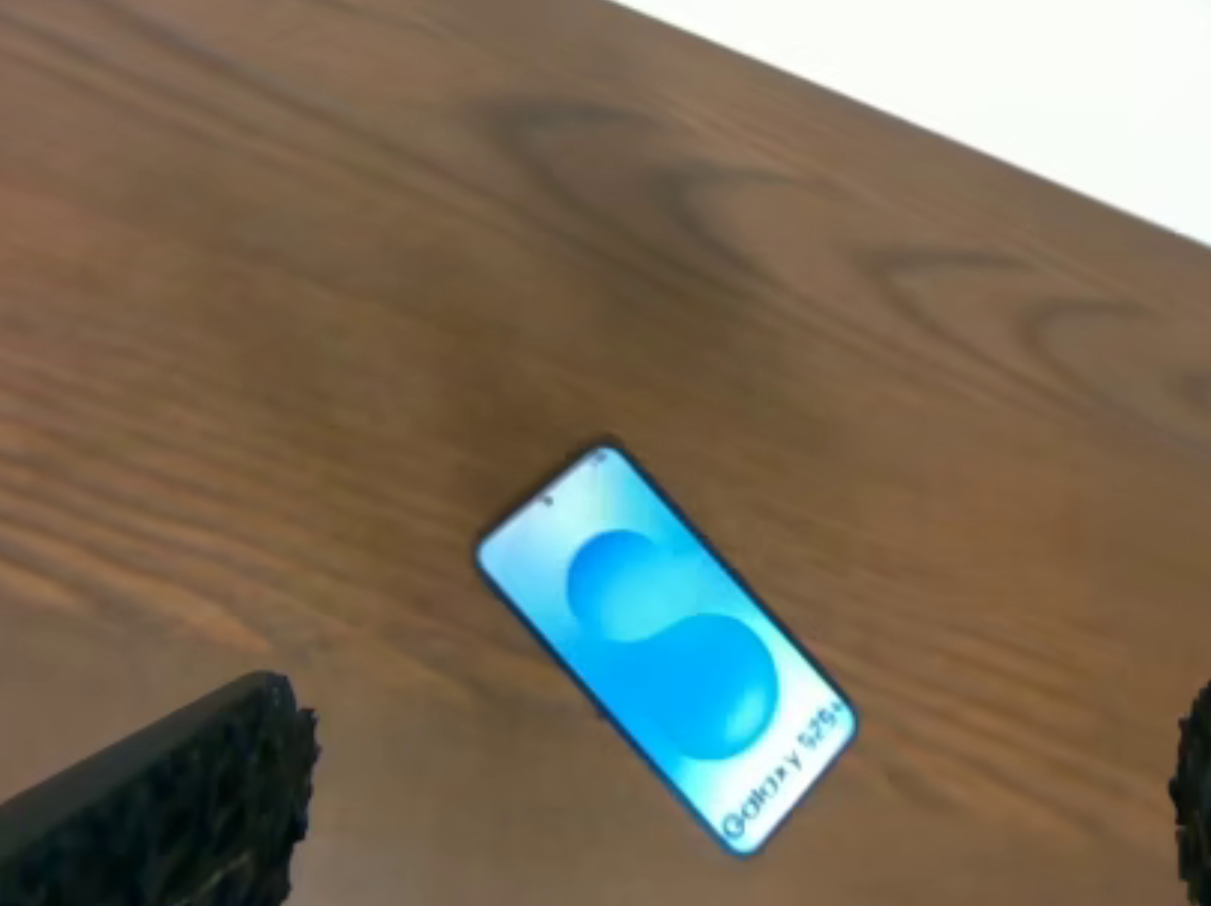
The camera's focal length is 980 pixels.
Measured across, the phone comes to 7.2 centimetres.
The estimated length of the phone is 15.8 centimetres.
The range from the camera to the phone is 38.2 centimetres.
